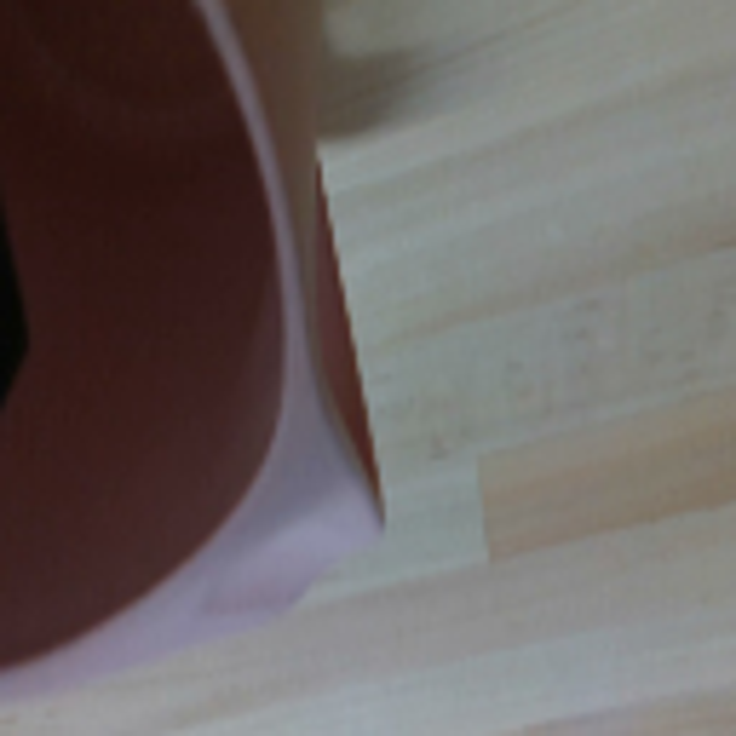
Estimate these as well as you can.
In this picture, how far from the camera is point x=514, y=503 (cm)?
22.9 cm
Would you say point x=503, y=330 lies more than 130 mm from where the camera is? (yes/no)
yes
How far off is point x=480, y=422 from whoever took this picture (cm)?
21.5 cm
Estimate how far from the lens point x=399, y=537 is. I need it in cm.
23.3 cm
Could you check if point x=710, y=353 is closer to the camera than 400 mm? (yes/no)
yes
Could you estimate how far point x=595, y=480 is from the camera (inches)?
8.9 in
